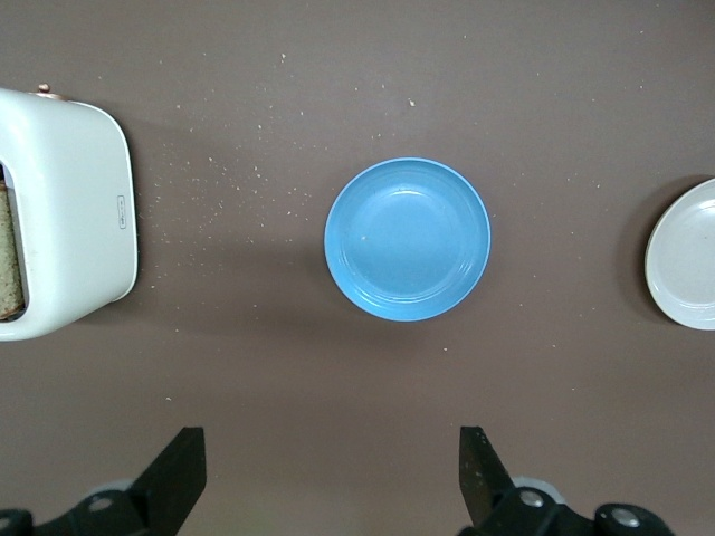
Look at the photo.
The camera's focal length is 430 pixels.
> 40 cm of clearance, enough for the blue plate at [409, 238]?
Yep
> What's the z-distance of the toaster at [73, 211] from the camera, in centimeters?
Depth: 39.7 cm.
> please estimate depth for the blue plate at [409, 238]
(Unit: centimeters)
Maybe 53.3 cm.
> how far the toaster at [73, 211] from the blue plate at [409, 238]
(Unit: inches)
Looks like 13.9 in.
